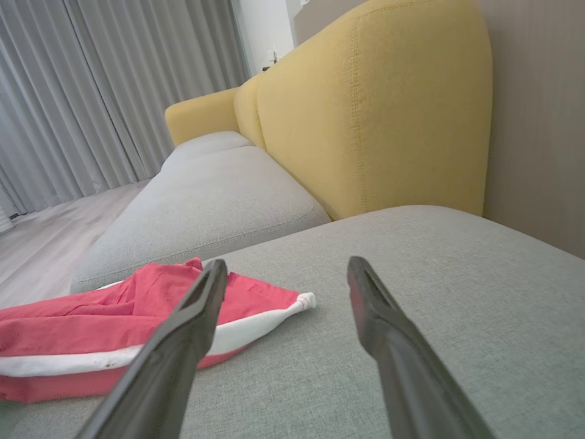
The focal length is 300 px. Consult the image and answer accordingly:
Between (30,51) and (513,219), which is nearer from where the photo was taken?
(513,219)

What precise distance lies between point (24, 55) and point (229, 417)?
397.1cm

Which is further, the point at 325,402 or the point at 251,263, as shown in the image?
the point at 251,263

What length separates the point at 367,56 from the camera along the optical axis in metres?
0.51

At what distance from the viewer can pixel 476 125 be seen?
1.895 ft

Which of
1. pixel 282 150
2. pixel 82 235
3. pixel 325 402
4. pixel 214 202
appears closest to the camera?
pixel 325 402

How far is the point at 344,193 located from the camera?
0.64 m

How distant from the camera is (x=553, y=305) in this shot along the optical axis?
0.754 feet

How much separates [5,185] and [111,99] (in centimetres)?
146.3

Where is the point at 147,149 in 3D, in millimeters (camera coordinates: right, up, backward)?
(-1589, 760, -3289)

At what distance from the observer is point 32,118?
2.93 meters

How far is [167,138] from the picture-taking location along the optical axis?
331.2 centimetres

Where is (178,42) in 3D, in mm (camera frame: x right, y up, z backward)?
(-1146, 1766, -3084)

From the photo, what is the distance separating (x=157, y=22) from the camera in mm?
2993

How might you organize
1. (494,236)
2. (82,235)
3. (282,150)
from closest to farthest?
1. (494,236)
2. (282,150)
3. (82,235)

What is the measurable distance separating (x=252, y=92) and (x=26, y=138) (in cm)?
286.7

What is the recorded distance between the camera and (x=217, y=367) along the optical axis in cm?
22.4

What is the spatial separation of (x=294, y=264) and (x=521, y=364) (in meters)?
0.22

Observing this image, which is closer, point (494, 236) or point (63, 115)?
point (494, 236)

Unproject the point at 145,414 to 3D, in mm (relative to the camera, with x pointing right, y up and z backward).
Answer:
(-31, -40, -58)

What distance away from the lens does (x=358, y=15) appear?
525mm

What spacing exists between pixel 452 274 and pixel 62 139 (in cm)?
385.6

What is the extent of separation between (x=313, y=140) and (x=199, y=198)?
1.007ft
